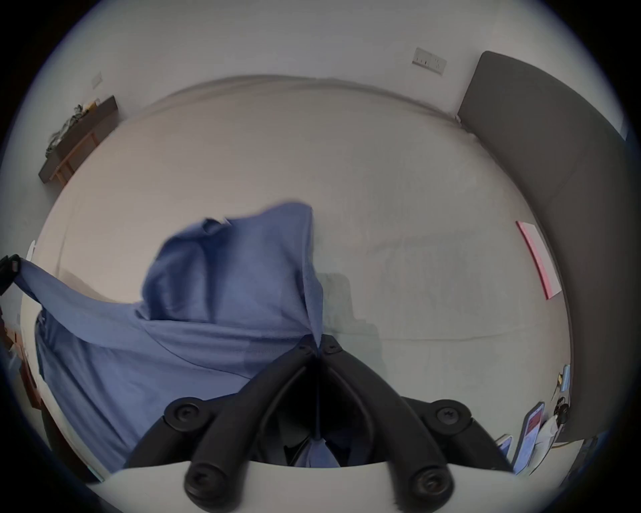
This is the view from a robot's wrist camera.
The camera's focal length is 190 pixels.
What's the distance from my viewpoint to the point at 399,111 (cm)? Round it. 50 centimetres
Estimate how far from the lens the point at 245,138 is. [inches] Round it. 12 inches
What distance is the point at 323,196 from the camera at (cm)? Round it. 25 centimetres
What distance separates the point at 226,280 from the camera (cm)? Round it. 17 centimetres
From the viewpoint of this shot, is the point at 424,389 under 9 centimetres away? nope
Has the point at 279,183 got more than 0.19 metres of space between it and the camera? yep
